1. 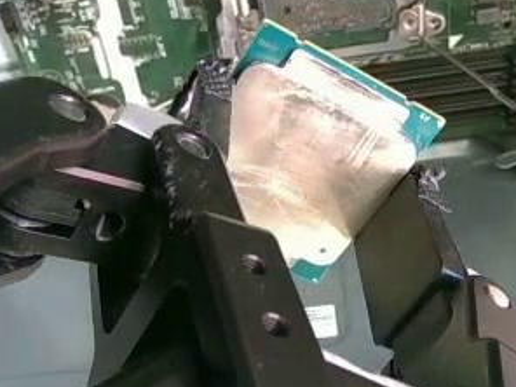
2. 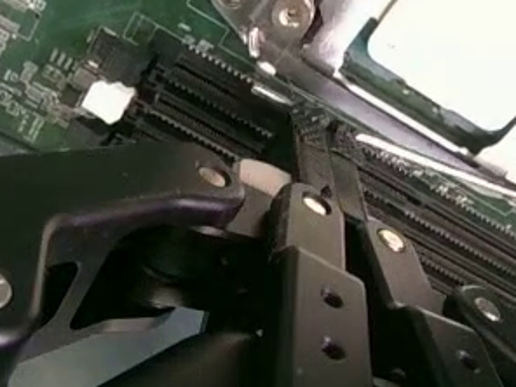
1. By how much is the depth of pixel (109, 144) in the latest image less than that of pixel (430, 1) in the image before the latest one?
14.6 centimeters
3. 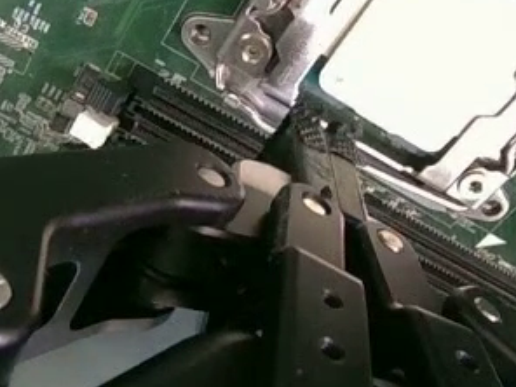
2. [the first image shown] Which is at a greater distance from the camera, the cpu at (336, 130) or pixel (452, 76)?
pixel (452, 76)
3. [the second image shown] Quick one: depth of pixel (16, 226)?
8.0 centimeters
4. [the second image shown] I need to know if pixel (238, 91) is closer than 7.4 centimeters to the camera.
no
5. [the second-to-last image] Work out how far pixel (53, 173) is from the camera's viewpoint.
9.2 centimeters
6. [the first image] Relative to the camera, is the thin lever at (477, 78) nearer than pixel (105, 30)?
no
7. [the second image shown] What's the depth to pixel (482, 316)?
11.5 centimeters
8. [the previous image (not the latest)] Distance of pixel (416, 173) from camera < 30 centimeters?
yes
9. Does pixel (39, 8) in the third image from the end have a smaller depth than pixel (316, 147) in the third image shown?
no
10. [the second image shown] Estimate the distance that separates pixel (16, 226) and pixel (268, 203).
5.3 centimeters
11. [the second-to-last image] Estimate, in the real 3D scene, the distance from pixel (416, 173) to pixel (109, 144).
7.4 centimeters
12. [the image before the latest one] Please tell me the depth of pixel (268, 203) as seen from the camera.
12.3 centimeters
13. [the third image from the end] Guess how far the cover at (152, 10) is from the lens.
30.4 centimeters
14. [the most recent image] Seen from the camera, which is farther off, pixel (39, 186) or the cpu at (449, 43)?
the cpu at (449, 43)
